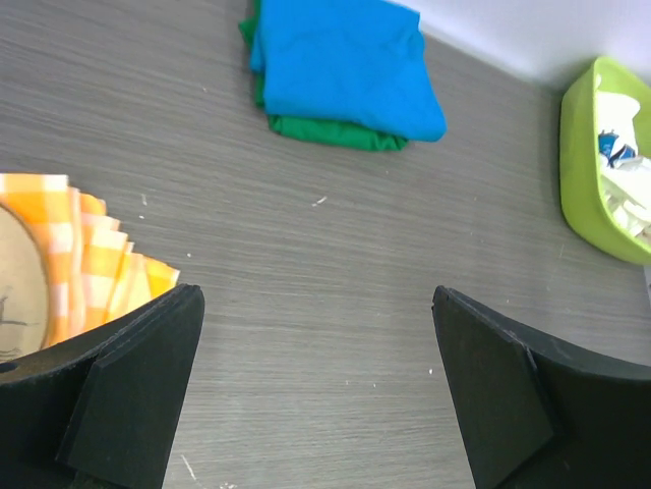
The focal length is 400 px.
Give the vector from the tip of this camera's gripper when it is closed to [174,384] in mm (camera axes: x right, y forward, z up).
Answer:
(-43, -28, -24)

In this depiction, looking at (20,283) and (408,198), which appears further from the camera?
(408,198)

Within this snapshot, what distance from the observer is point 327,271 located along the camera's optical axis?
1.460 ft

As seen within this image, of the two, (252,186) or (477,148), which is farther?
(477,148)

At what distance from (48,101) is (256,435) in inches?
14.27

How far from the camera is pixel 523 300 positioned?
57.4 cm

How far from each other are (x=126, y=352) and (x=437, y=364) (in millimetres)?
445

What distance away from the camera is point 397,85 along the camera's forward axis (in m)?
0.471

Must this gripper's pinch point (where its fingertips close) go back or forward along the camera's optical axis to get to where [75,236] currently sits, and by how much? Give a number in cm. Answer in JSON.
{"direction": "forward", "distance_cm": 17.3}

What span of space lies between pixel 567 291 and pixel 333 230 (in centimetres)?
41.4

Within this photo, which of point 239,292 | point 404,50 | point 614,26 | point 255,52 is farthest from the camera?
point 614,26

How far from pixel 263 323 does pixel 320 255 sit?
3.91 inches

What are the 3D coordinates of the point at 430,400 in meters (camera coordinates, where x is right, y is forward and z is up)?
(0.121, 0.463, -0.179)

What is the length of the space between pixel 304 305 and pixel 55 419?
35.8cm

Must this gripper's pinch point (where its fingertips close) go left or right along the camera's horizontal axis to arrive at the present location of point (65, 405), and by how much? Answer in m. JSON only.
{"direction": "left", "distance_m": 0.043}

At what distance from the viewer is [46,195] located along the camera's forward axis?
0.313 metres

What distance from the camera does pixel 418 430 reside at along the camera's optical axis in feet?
1.466

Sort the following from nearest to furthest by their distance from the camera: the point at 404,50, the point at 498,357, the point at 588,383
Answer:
the point at 588,383 → the point at 498,357 → the point at 404,50

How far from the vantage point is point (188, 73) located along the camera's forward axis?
16.92 inches

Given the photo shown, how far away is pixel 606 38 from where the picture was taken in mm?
667

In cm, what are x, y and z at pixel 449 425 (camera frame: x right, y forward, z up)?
(14.4, 46.6, -21.0)

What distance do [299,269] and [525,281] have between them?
14.07 inches

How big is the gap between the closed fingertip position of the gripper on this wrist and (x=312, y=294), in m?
0.283

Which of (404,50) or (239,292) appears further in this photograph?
(404,50)

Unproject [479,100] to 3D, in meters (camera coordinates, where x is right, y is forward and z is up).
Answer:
(0.247, 0.642, 0.236)

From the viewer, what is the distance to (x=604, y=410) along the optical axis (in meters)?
0.061

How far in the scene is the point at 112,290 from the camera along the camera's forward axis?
0.336m
